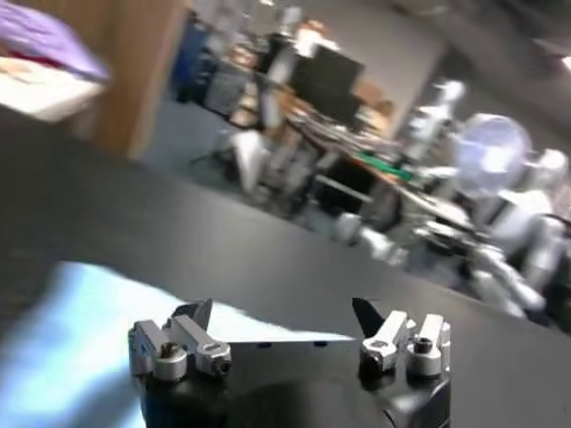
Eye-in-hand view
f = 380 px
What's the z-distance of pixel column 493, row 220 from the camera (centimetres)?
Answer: 196.3 cm.
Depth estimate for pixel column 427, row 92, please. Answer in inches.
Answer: 263.4 in.
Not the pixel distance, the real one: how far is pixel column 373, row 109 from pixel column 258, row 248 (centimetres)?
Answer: 683.0 cm.
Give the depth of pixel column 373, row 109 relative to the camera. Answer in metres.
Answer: 6.860 m.
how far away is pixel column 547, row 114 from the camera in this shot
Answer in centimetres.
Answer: 621.6 cm.
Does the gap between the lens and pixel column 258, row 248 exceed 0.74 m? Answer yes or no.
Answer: No.
